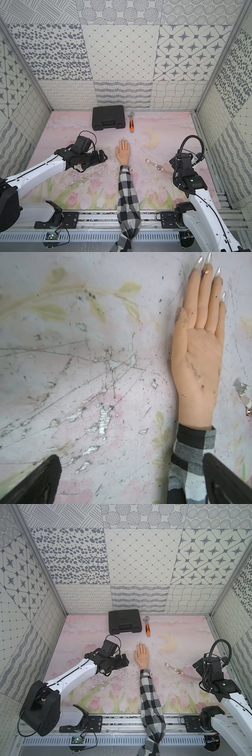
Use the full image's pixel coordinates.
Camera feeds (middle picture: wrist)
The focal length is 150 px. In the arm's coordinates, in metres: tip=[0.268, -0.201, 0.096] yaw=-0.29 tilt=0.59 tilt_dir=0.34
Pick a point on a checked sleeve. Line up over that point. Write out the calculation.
Checked sleeve: pixel (188, 469)
Spot straight below the gripper: (97, 418)
Error right in the image ≈ 0.107 m
Error up in the image ≈ -0.075 m
Image right, in the arm's axes = (cos(yaw), sin(yaw)) = (cos(-0.29), sin(-0.29)) = (0.958, -0.286)
Image up, in the arm's axes = (-sin(yaw), cos(yaw)) = (0.286, 0.958)
Move = error right * image right + error up * image up = 0.107 * (0.958, -0.286) + (-0.075) * (0.286, 0.958) = (0.081, -0.102) m
Goal = tip + move = (0.268, -0.201) + (0.081, -0.102) = (0.349, -0.303) m
Distance to move = sqrt(0.081^2 + (-0.102)^2) = 0.130 m
Already lined up (within 0.02 m)? 0.130 >= 0.02, so no
